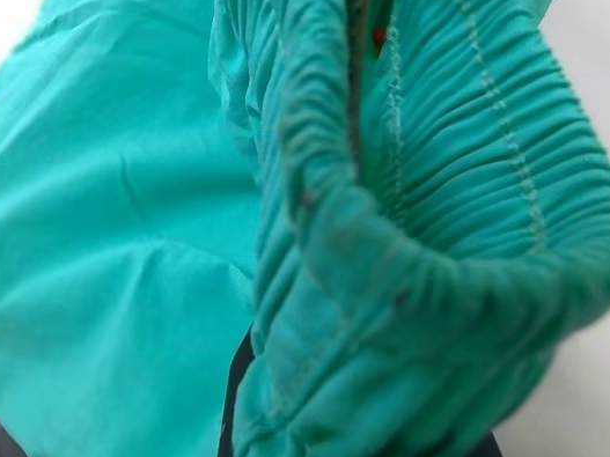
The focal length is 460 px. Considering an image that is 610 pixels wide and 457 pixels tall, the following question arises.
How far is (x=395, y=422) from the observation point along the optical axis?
0.198 ft

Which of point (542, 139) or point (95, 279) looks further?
point (95, 279)

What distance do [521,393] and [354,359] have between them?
0.99 inches

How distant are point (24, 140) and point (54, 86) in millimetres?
19

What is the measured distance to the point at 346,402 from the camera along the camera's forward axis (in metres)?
0.061

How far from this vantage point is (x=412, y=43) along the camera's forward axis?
74 mm

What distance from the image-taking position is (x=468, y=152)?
0.069m

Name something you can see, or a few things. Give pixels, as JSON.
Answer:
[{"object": "gathered waistband", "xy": [424, 230]}]

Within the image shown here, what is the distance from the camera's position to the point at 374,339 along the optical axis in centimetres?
5.9

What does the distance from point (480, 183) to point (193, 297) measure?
64 millimetres

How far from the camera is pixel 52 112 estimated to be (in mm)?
127

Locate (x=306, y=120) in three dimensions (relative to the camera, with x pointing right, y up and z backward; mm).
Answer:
(0, 15, -62)

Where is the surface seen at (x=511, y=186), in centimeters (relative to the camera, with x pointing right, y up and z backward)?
(2.9, 0.6, -6.7)

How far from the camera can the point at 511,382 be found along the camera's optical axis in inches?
2.53

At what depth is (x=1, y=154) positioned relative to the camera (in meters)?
0.128

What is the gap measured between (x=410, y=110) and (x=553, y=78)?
0.020m

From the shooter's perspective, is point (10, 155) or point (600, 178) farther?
point (10, 155)
